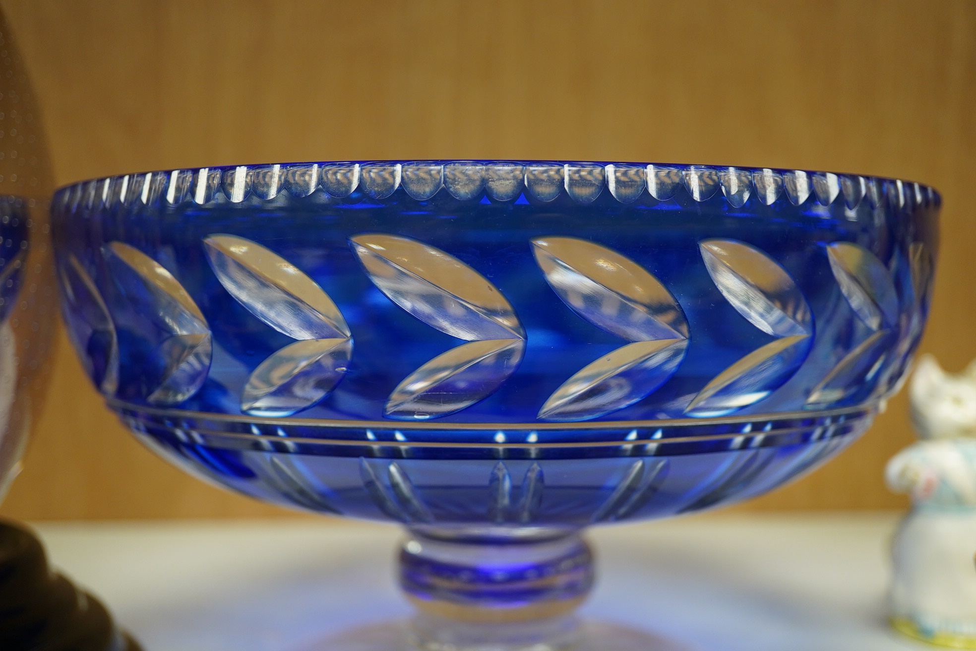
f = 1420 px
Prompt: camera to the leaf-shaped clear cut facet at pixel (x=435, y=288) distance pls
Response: 0.320 metres

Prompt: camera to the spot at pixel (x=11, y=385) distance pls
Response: 0.401 metres

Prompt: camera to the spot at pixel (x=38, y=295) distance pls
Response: 0.416 metres

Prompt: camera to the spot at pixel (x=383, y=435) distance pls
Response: 0.336 metres

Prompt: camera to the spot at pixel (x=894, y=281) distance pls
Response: 0.356 metres

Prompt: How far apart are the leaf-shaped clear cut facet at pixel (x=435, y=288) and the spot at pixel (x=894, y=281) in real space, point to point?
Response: 0.119 metres

